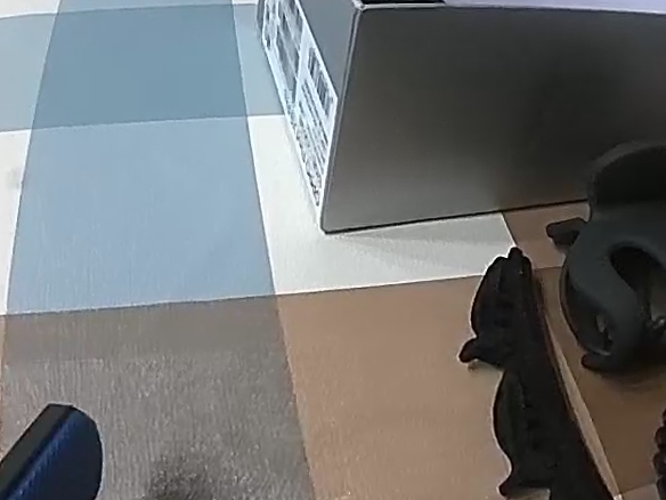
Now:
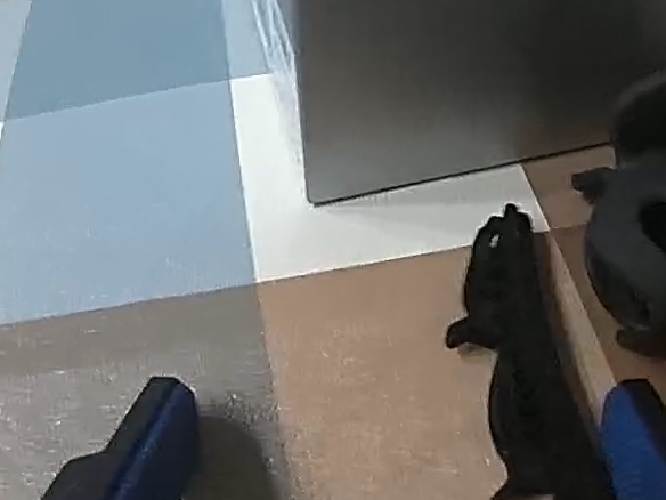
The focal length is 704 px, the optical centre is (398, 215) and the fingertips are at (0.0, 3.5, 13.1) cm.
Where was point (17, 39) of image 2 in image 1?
[42, 54]
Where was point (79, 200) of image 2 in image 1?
[107, 208]
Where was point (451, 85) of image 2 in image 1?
[453, 141]
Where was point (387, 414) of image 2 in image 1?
[394, 413]
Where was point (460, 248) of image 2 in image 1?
[459, 279]
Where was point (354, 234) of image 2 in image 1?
[360, 260]
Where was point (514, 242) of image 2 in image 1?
[518, 278]
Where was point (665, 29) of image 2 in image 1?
[636, 107]
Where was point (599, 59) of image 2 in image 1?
[580, 129]
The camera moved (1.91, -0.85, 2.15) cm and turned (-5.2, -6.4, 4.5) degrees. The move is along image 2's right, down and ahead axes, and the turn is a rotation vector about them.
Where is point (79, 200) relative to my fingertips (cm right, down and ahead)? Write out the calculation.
In image 1: (107, 208)
Lens distortion: large, but it has little effect on this depth
Without the rotation = (107, 208) rotated by (5.2, 6.4, -4.5) degrees = (192, 164)
Disparity in x = 192 − 79 = 113 px
Pixels from centre = 192 − 398 = -206 px
Depth = (focal length × move right − pixels from centre × move ahead) / disparity = (704 × 1.91 − (-206) × 2.15) / 113 = (1344.64 − (-442.9)) / 113 = 1787.54 / 113 = 15.8 cm
Right of the camera ≈ -7.7 cm
Down from the camera ≈ -0.4 cm
Offset = (right, down, depth) − fingertips = (-7.7, -0.4, 15.8) − (0.0, 3.5, 13.1) = (-7.7, -3.9, 2.7) cm
If I closed now, would that point be between the fingertips? no
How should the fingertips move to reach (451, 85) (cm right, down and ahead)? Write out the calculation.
In image 1: (453, 141)
Lens distortion: small
Without the rotation = (453, 141) rotated by (5.2, 6.4, -4.5) degrees = (526, 67)
Disparity in x = 526 − 451 = 75 px
Pixels from centre = 526 − 398 = 128 px
Depth = (focal length × move right − pixels from centre × move ahead) / disparity = (704 × 1.91 − 128 × 2.15) / 75 = (1344.64 − 275.2) / 75 = 1069.44 / 75 = 14.3 cm
Right of the camera = (x − centre x) × depth / focal length = (451 − 398) × 14.3 / 704 = 1.1 cm
Down from the camera = (y − centre y) × depth / focal length = (85 − 215) × 14.3 / 704 = -2.6 cm
Offset = (right, down, depth) − fingertips = (1.1, -2.6, 14.3) − (0.0, 3.5, 13.1) = (1.1, -6.1, 1.2) cm
If I closed now, would that point be between the fingertips? no
